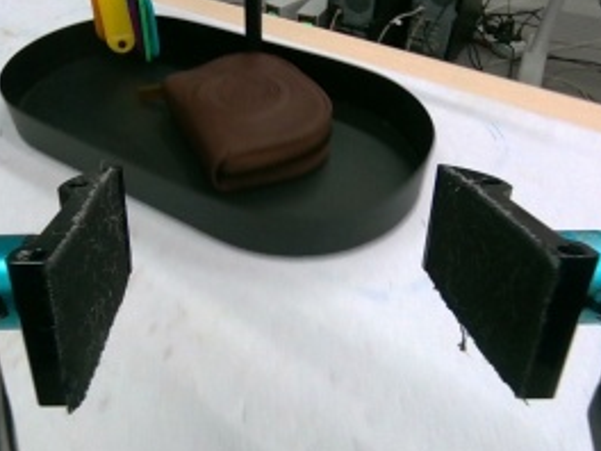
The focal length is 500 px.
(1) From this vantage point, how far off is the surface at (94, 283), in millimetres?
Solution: 88
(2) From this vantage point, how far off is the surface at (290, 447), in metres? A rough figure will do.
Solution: 0.18
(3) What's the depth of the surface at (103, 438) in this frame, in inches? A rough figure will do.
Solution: 7
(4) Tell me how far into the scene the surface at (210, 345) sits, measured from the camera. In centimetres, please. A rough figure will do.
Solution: 21
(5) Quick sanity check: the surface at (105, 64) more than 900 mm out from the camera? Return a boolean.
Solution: False
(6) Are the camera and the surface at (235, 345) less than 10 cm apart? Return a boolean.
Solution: False
